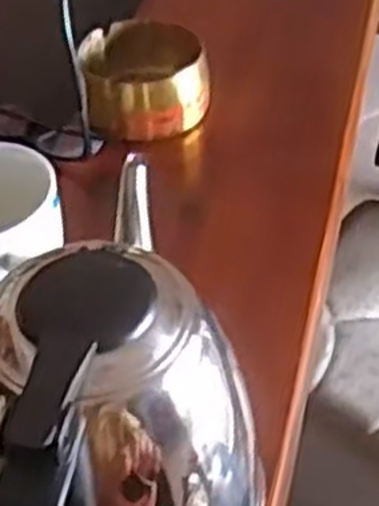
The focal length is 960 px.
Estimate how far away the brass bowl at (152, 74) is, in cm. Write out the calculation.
Edges: (84, 80), (210, 81)
True span ≈ 9.3 cm
Span in pixels = √((210 - 84)² + (81 - 80)²) = 126 px
Depth = focal length · true span / span in pixels = 960 · 9.3 / 126 = 70.9 cm
